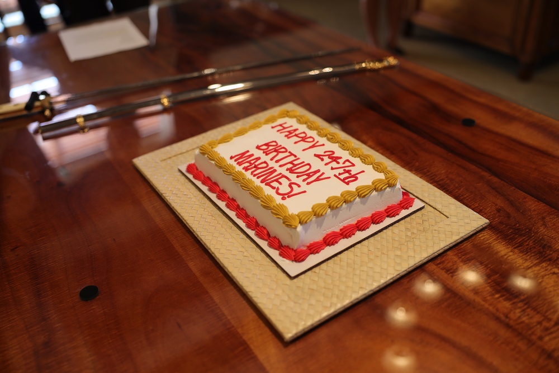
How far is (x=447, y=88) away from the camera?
1298mm

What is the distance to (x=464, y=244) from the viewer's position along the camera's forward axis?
81cm

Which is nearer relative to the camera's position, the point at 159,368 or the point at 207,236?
the point at 159,368

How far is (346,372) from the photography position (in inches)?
25.0

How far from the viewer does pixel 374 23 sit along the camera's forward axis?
2.76m

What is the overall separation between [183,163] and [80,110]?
47 cm

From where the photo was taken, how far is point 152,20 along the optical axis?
1865 mm

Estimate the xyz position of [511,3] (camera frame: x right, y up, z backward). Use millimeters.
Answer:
(1186, 933, -2350)

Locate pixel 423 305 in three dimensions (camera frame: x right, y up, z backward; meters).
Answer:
(0.22, -0.18, -0.71)

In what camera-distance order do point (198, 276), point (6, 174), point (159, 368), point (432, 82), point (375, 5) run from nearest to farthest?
1. point (159, 368)
2. point (198, 276)
3. point (6, 174)
4. point (432, 82)
5. point (375, 5)

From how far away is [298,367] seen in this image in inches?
25.4

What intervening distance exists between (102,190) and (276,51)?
826 millimetres

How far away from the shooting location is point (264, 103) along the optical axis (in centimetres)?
129

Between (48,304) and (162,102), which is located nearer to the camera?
(48,304)

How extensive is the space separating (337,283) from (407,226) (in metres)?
0.19

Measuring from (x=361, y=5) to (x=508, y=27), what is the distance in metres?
0.82

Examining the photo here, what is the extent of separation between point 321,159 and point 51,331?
55cm

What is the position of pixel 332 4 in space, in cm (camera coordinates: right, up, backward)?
(44, 149, -378)

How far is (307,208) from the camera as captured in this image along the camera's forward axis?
2.59 ft

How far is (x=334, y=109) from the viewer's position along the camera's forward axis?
1.24 meters

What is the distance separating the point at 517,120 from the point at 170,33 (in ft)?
4.08

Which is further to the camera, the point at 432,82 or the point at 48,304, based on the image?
the point at 432,82

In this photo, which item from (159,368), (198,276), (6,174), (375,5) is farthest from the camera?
(375,5)
